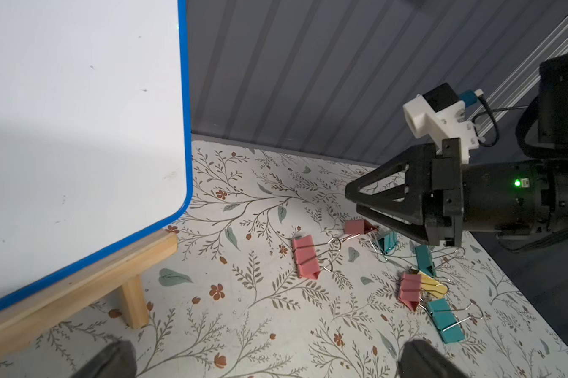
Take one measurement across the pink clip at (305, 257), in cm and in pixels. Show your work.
True span ≈ 5.1 cm
Edges: (301, 238), (310, 278)
Span in pixels = √((310 − 301)² + (278 − 238)²) = 41 px
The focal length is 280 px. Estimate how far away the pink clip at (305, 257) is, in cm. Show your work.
Depth = focal length × true span ÷ span in pixels = 280 × 5.1 ÷ 41 = 34.8 cm
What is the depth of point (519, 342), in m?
0.438
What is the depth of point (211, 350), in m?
0.251
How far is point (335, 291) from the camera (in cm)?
35.4
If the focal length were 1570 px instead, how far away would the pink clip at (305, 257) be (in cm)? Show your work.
Depth = focal length × true span ÷ span in pixels = 1570 × 5.1 ÷ 41 = 195.3 cm
